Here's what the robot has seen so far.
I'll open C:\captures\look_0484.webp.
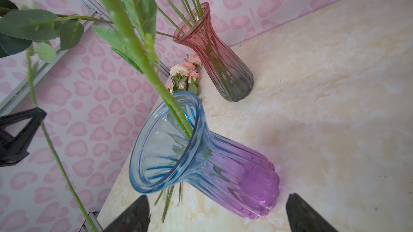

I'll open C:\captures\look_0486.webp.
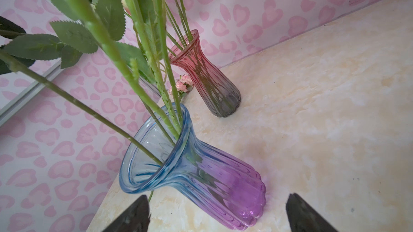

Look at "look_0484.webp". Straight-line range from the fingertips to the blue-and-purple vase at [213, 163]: 7.1 centimeters.
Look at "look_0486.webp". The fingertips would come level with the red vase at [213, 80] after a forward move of 32.8 centimeters.
